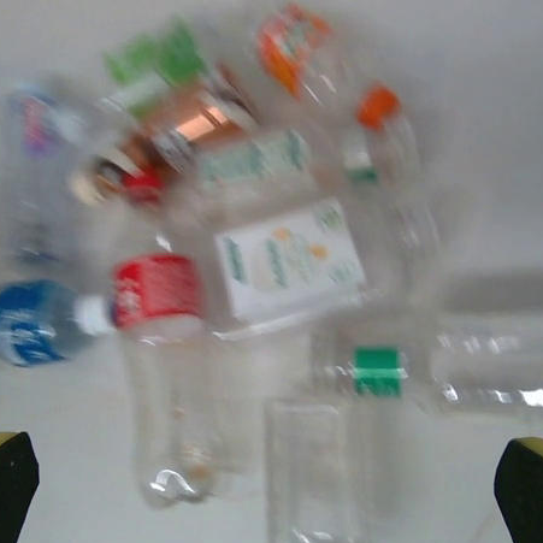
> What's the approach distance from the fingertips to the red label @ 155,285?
Around 21.4 centimeters.
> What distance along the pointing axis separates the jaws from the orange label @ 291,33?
Around 33.0 centimeters.
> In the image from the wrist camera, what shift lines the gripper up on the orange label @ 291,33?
Right: 2.0 centimeters, up: 8.5 centimeters.
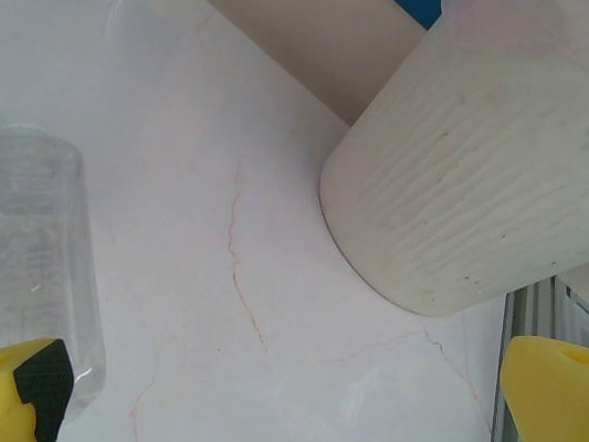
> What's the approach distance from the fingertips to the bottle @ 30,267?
Around 15.6 centimeters.
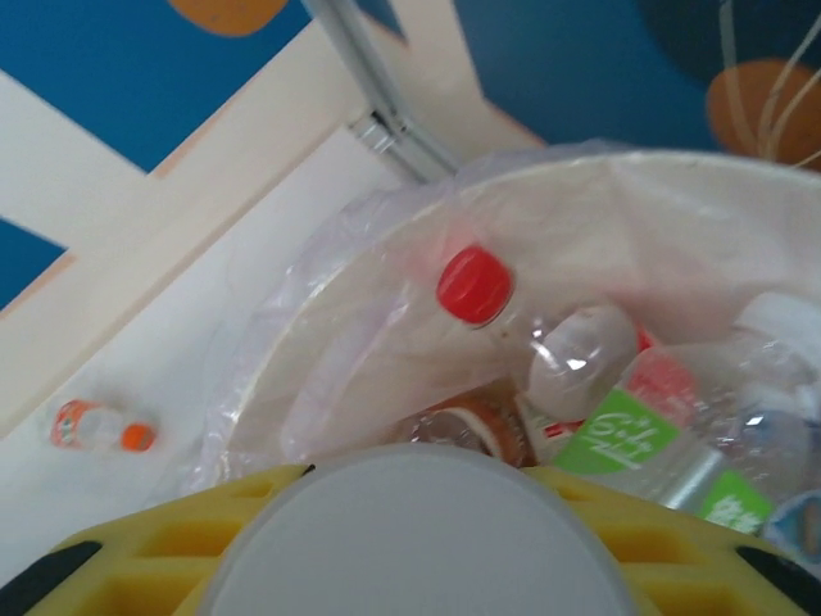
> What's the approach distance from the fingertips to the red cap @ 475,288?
Around 11.7 centimeters.
